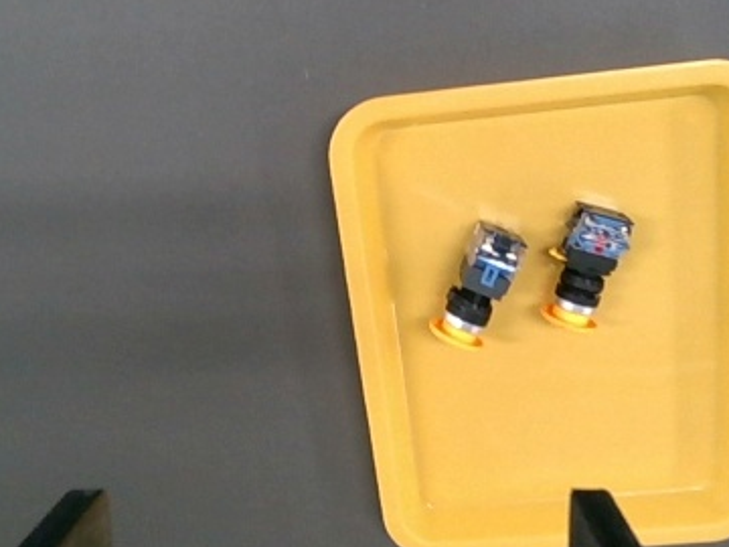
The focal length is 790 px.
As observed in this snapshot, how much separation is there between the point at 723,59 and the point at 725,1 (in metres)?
0.044

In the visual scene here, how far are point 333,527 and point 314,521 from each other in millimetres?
15

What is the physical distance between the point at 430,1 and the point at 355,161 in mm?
108

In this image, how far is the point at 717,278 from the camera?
1.688ft

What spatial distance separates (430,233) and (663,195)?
0.152m

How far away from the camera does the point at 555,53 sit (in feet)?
1.566

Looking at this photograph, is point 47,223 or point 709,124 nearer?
point 709,124

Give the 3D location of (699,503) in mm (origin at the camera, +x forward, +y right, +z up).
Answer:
(564, 241, -165)

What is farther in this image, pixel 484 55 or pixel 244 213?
pixel 244 213

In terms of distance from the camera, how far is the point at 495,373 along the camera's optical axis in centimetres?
55.2

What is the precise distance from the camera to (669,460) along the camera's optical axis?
56.4cm

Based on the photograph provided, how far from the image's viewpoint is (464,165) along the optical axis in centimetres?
50.3

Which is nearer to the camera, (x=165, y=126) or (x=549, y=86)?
(x=549, y=86)

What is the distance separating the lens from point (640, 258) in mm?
514

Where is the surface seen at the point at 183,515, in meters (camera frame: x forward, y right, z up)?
(0.617, -0.141, -0.188)

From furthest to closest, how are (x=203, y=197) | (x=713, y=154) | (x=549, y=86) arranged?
(x=203, y=197)
(x=713, y=154)
(x=549, y=86)

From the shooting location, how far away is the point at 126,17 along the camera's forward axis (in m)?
0.493

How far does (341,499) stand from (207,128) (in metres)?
0.292

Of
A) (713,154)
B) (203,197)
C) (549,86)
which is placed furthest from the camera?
(203,197)

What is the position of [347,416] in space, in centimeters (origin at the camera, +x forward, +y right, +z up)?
(57.5, -1.2, -10.3)

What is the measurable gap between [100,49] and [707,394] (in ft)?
1.545

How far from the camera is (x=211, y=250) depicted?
0.541 meters

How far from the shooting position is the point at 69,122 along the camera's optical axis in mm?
520
